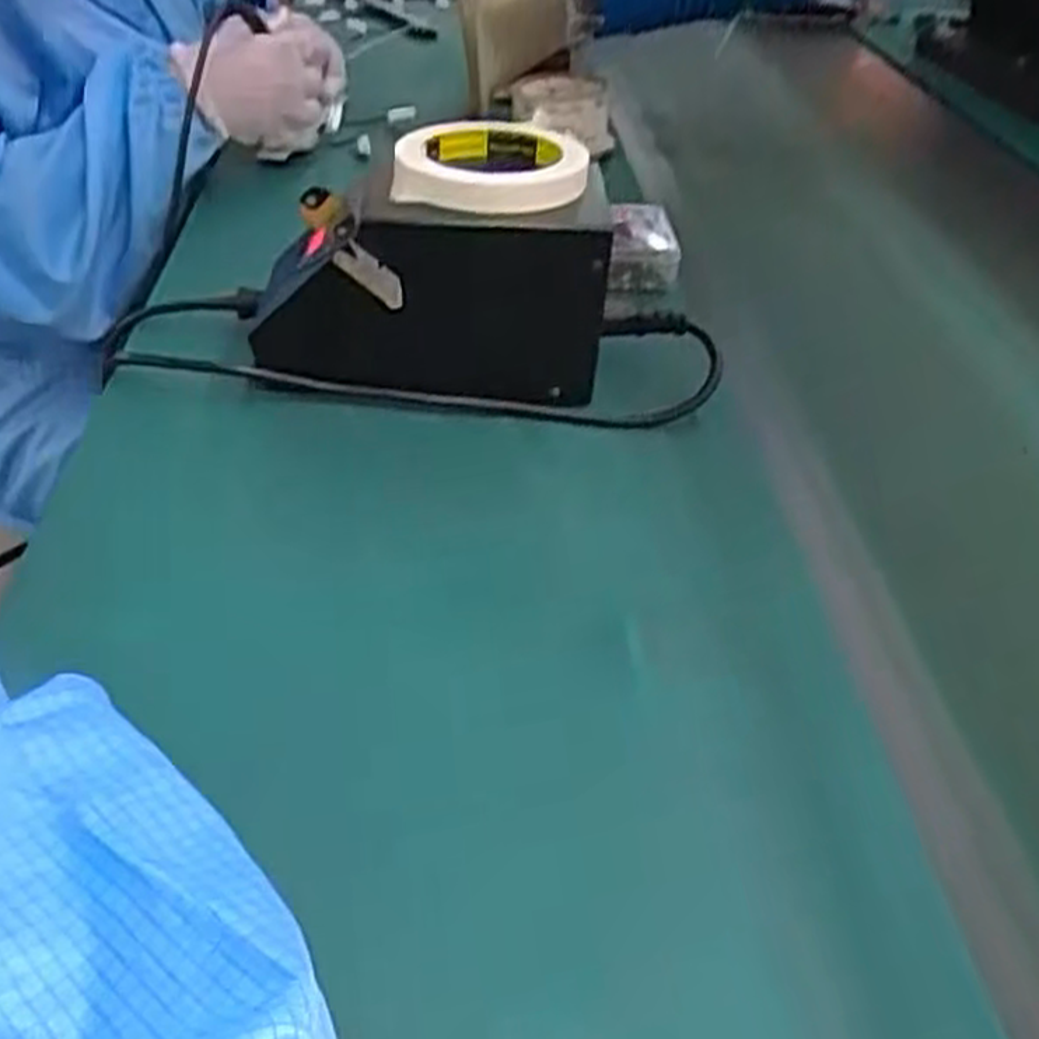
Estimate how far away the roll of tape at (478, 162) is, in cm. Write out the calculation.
Opposite edges: (392, 161), (588, 176)
Real size ~ 10.5 cm
Size in pixels = sqrt((588 - 392)**2 + (176 - 161)**2) = 197 px
Focal length ~ 1090 px
Distance from the camera = focal length * real size / size in pixels = 1090 * 10.5 / 197 = 58.1 cm
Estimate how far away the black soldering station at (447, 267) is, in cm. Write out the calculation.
Opposite edges: (264, 290), (608, 287)
Real size ~ 18.7 cm
Size in pixels = sqrt((608 - 264)**2 + (290 - 287)**2) = 344 px
Distance from the camera = focal length * real size / size in pixels = 1090 * 18.7 / 344 = 59.3 cm
